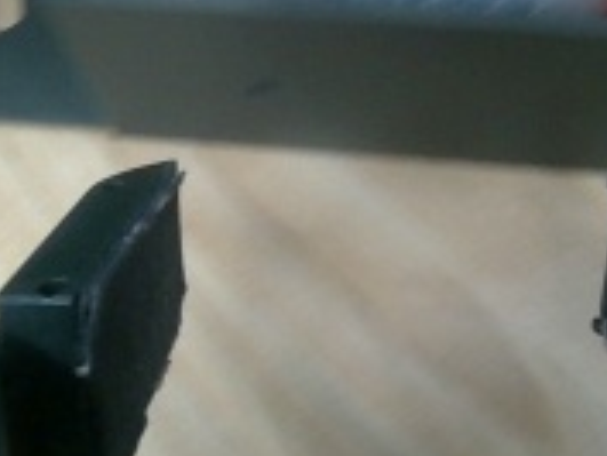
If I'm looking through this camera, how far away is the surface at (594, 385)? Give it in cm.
I'd estimate 12.2 cm.
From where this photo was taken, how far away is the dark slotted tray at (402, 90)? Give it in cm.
The camera is 12.4 cm from the dark slotted tray at (402, 90).
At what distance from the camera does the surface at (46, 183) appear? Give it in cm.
Around 14.4 cm.
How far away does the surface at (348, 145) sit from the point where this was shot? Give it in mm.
That's 141 mm.
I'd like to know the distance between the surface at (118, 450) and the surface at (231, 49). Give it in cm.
Looks like 6.9 cm.
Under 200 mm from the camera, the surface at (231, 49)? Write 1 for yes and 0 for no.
1
